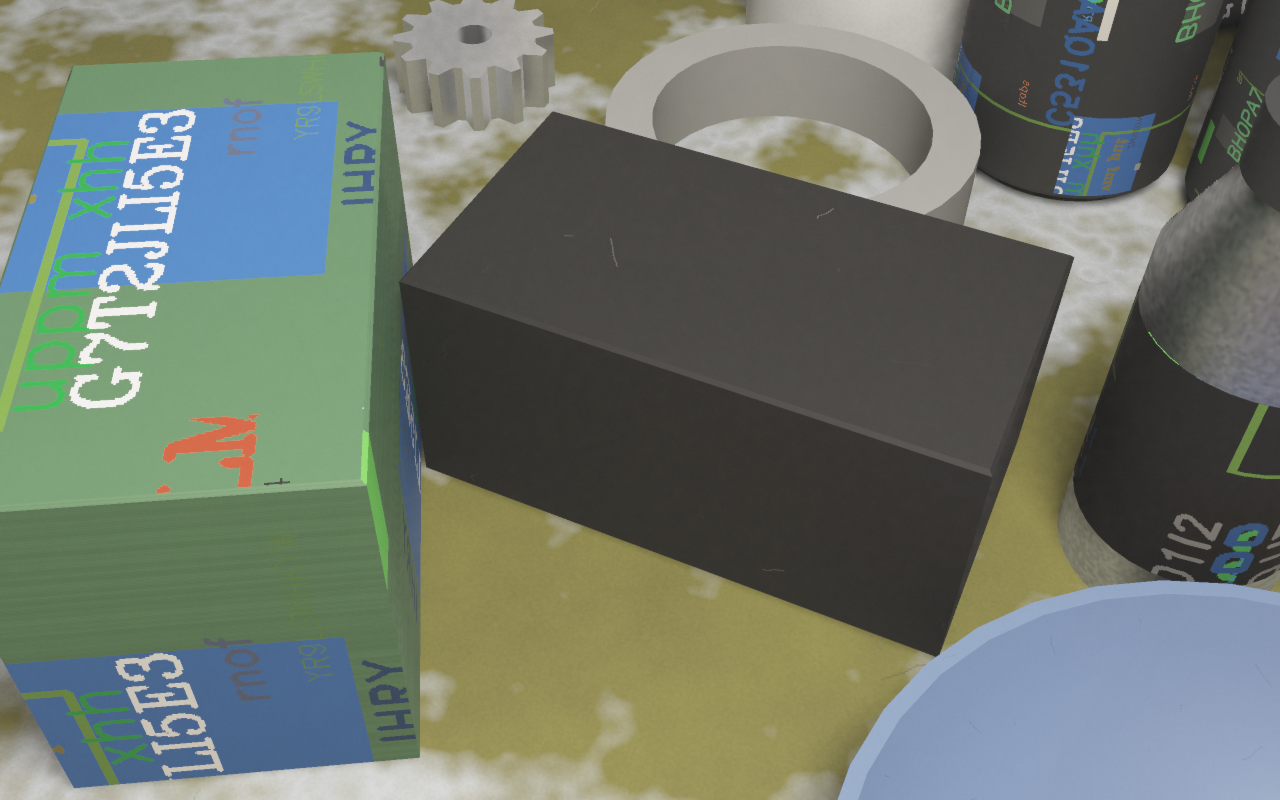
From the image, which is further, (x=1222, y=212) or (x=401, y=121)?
(x=401, y=121)

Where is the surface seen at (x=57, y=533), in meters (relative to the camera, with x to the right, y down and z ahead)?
(-0.087, 0.020, 0.206)

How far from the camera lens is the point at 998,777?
244 mm

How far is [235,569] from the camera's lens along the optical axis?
0.709 ft

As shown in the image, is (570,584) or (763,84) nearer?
(570,584)

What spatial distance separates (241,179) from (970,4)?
0.712 feet

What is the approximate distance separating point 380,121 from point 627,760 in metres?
0.134

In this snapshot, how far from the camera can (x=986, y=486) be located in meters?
0.242

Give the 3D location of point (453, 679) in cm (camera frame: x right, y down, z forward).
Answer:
(-3.7, 5.6, 27.5)

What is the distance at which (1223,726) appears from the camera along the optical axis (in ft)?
0.825

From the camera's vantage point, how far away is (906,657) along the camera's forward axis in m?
0.280

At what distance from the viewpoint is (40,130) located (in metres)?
0.406

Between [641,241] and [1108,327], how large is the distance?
13.9 centimetres

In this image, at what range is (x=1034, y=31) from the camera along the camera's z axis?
35.5 centimetres

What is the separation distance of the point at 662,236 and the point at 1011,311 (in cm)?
7.2

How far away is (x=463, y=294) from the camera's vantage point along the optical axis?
0.270 metres

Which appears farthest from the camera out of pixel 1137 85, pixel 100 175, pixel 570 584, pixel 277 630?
pixel 1137 85
